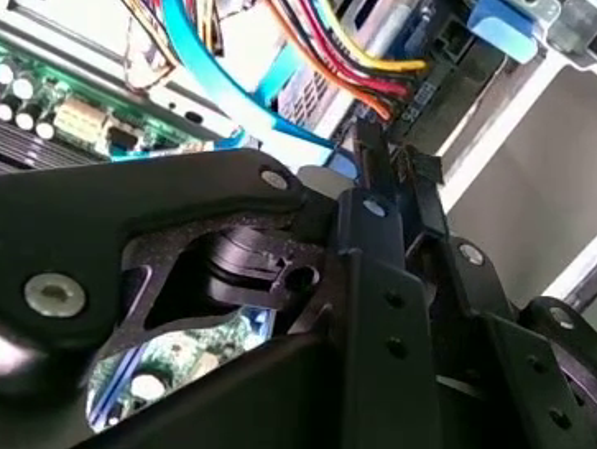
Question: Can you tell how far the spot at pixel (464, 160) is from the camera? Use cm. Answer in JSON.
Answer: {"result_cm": 17.5}

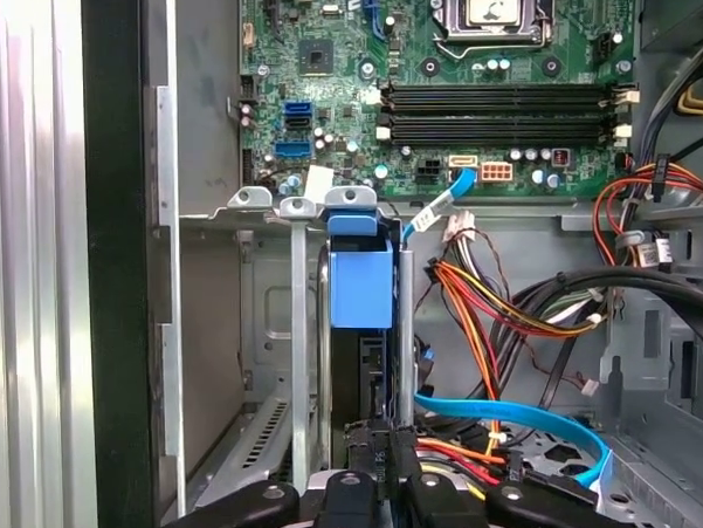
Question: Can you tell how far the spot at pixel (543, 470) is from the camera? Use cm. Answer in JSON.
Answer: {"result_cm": 24.9}

